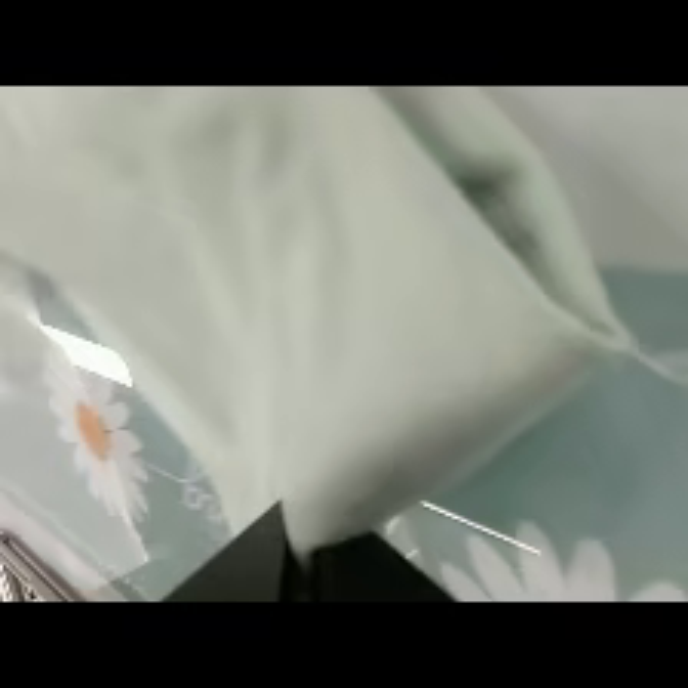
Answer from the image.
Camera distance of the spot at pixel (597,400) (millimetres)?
176 millimetres or so.
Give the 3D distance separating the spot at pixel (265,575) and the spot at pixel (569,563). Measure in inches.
That's roughly 4.0 inches.
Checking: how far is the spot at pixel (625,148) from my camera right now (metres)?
Maybe 0.147 metres.
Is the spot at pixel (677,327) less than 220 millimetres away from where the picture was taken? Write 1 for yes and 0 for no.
1
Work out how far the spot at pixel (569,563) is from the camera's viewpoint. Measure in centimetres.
That's 19.8 centimetres.
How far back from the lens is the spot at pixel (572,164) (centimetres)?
15.7 centimetres from the camera.
